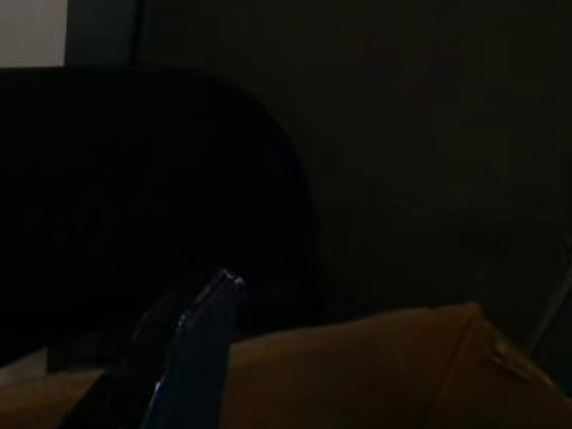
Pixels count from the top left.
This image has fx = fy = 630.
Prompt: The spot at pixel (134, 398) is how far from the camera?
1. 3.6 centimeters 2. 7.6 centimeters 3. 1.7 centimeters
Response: 2.

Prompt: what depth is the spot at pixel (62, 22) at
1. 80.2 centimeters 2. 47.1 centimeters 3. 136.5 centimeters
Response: 2.

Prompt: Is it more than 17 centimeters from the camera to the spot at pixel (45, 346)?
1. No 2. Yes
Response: 2.

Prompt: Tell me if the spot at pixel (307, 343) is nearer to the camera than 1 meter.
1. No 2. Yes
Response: 2.

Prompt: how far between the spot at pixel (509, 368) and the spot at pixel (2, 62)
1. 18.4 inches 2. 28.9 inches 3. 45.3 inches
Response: 1.

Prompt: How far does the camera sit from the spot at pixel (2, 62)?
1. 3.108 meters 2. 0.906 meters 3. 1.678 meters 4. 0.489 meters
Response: 4.

